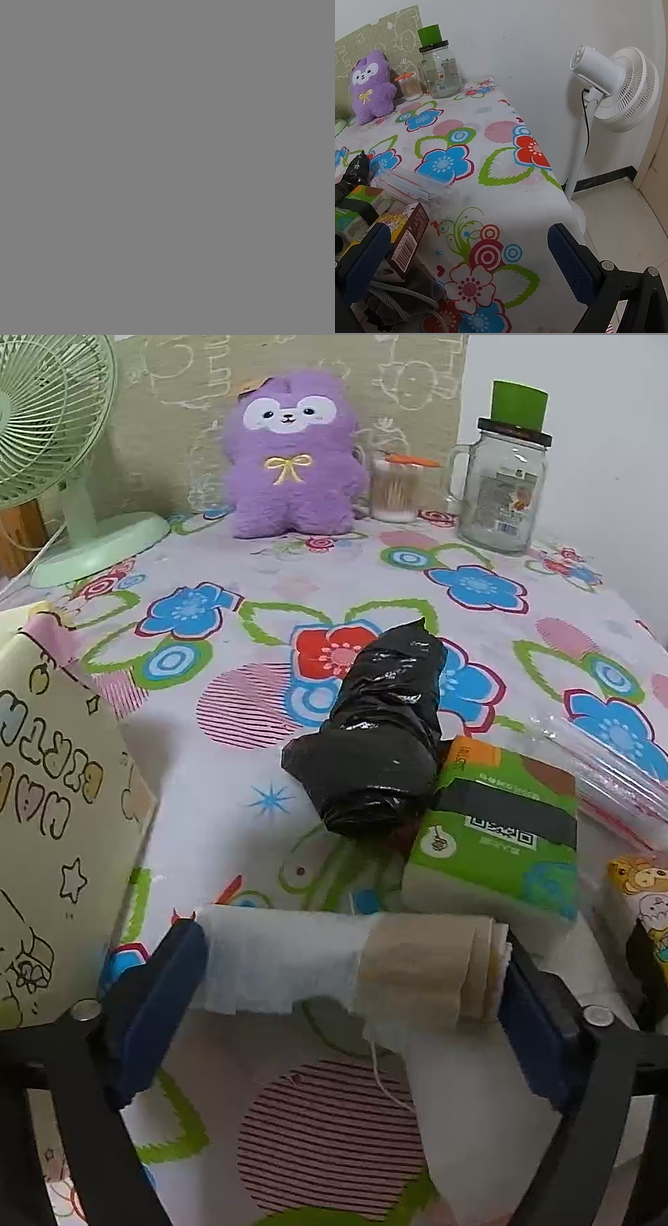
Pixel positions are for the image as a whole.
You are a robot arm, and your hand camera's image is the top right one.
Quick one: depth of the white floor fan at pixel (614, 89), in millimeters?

448 millimeters

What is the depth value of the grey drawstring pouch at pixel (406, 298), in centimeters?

8.9 centimeters

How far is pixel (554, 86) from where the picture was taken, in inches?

24.6 inches

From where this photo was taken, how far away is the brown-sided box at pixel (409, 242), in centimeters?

11.6 centimeters

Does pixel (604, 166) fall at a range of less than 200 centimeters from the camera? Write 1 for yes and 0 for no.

1

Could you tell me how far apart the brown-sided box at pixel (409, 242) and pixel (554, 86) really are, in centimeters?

66.7 centimeters

